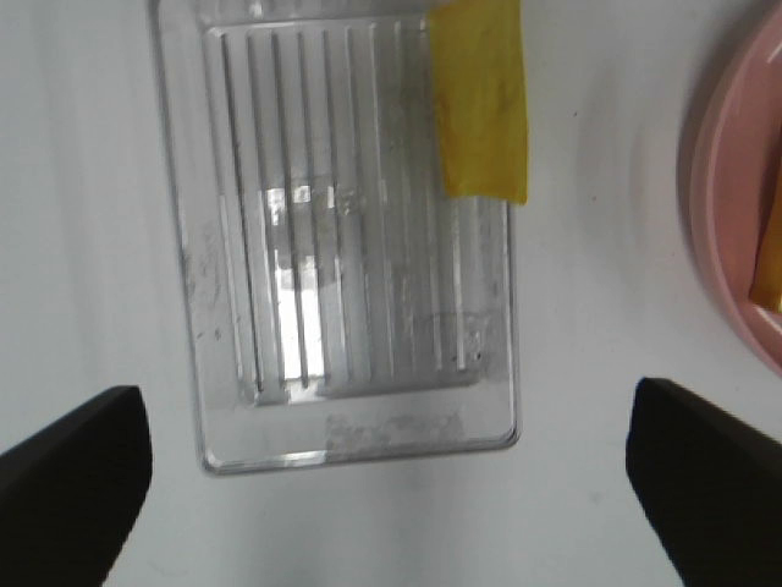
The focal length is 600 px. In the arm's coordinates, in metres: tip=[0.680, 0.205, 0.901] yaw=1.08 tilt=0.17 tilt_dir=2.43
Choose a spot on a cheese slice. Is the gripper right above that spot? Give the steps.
Cheese slice: pixel (479, 103)
Spot straight below the gripper: (368, 262)
Error right in the image ≈ 0.044 m
Error up in the image ≈ 0.072 m
Image right, in the arm's axes = (cos(yaw), sin(yaw)) = (cos(1.08), sin(1.08)) = (0.471, 0.882)
Image up, in the arm's axes = (-sin(yaw), cos(yaw)) = (-0.882, 0.471)
Move = error right × image right + error up × image up = 0.044 × (0.471, 0.882) + 0.072 × (-0.882, 0.471) = (-0.043, 0.073) m
Goal = tip + move = (0.680, 0.205) + (-0.043, 0.073) = (0.637, 0.278) m
Distance to move = √((-0.043)² + 0.073²) = 0.085 m
Lined up (within 0.02 m)? 0.085 ≥ 0.02, so no
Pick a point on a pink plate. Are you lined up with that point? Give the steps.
Pink plate: pixel (733, 184)
Spot straight below the gripper: (368, 262)
Error right in the image ≈ 0.169 m
Error up in the image ≈ 0.040 m
Image right, in the arm's axes = (cos(yaw), sin(yaw)) = (cos(1.08), sin(1.08)) = (0.471, 0.882)
Image up, in the arm's axes = (-sin(yaw), cos(yaw)) = (-0.882, 0.471)
Move = error right × image right + error up × image up = 0.169 × (0.471, 0.882) + 0.040 × (-0.882, 0.471) = (0.044, 0.168) m
Goal = tip + move = (0.680, 0.205) + (0.044, 0.168) = (0.724, 0.373) m
Distance to move = √(0.044² + 0.168²) = 0.174 m
Lined up (within 0.02 m)? 0.174 ≥ 0.02, so no
